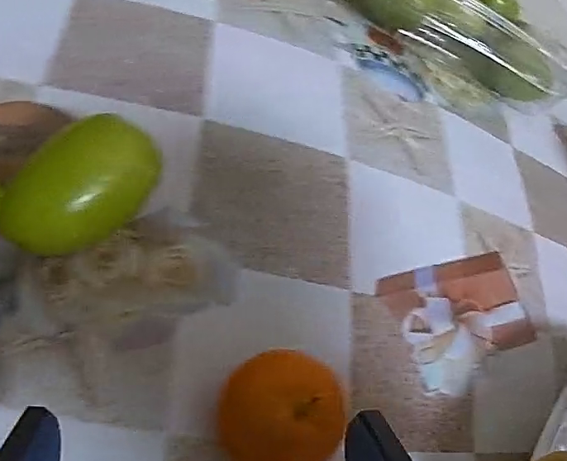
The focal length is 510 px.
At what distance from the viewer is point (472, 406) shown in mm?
198

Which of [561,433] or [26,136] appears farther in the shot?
[561,433]

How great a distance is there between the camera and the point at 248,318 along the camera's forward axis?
6.75 inches

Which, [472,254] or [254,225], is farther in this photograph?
[472,254]

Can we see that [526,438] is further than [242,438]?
Yes

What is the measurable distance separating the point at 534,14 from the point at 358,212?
0.910 feet

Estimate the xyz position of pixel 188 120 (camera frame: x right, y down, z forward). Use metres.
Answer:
(-0.037, -0.044, 0.196)

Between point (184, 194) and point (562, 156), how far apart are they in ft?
0.937

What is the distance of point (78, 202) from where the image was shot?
0.441 feet

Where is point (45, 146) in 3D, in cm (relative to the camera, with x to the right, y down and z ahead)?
(-6.9, -2.6, 13.6)

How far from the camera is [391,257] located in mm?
210

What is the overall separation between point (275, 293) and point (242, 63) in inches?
4.26

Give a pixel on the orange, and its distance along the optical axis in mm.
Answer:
[283, 415], 129 mm

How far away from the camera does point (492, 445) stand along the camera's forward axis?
0.195 meters

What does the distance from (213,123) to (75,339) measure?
10.2 cm

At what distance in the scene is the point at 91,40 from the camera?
194 millimetres

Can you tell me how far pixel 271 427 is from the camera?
0.128m

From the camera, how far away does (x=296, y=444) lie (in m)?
0.129
